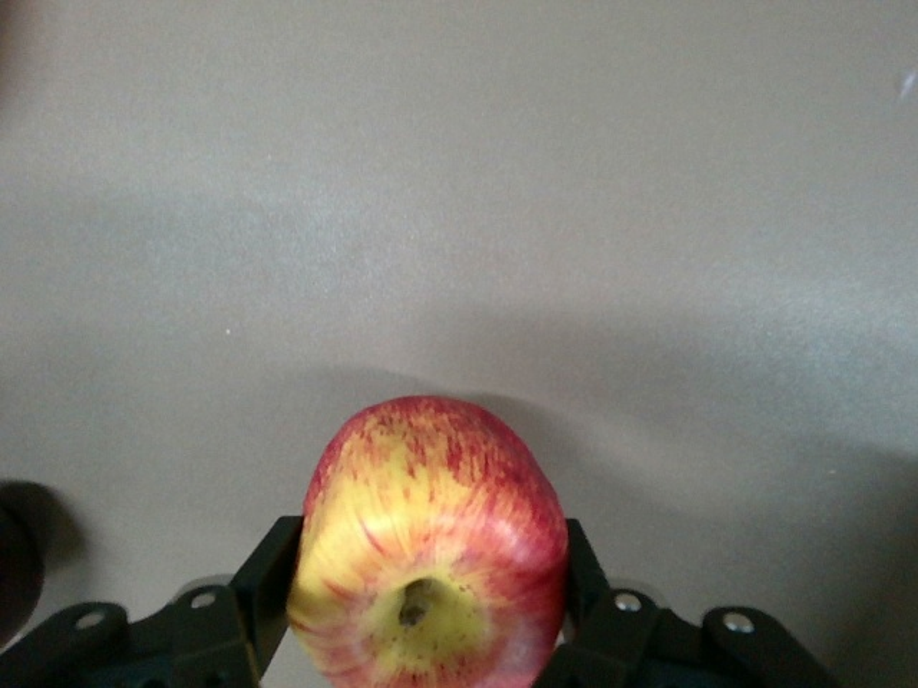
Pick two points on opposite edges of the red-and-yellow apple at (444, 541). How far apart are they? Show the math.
Actual size ≈ 6.0 cm
Opposite edges: (300, 541), (567, 541)
Size in the image = 567 − 300 = 267 px
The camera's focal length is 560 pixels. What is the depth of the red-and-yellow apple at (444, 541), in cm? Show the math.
Distance = focal length × actual size ÷ size in the image = 560 × 6.0 ÷ 267 = 12.6 cm
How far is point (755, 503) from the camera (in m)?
0.185
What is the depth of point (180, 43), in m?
0.186
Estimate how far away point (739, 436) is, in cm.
18.3
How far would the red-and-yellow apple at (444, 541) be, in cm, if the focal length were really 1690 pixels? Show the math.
Distance = focal length × actual size ÷ size in the image = 1690 × 6.0 ÷ 267 = 38.0 cm
